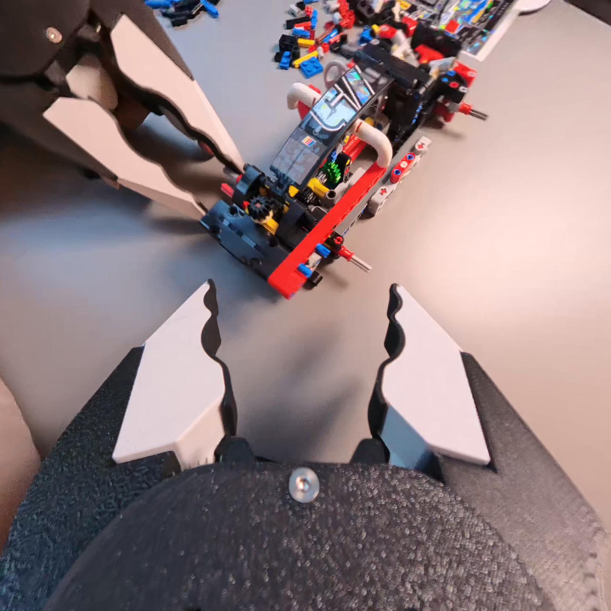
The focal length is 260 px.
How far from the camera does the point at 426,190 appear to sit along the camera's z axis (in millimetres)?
205

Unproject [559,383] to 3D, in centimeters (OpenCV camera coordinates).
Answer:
(16.8, 5.1, 16.9)

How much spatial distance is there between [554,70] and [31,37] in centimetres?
37.3

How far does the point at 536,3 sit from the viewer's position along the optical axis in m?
0.235

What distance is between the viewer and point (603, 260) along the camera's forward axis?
186 mm

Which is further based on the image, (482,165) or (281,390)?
(482,165)

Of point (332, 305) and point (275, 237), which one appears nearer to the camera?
point (275, 237)

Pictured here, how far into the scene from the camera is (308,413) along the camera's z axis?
17.2 centimetres

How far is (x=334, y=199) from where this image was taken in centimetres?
16.4

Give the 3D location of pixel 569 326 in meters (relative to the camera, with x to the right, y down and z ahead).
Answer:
(0.182, 0.014, 0.177)

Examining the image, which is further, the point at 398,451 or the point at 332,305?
the point at 332,305

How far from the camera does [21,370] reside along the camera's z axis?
0.186 meters

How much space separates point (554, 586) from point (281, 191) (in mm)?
167

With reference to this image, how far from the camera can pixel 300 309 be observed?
0.617 ft

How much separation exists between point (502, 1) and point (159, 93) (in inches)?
12.63

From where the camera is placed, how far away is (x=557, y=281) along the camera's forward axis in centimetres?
18.4

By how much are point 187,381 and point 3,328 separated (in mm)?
226

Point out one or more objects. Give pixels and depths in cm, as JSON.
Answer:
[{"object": "printed sheet", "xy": [463, 26], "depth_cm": 23.7}]
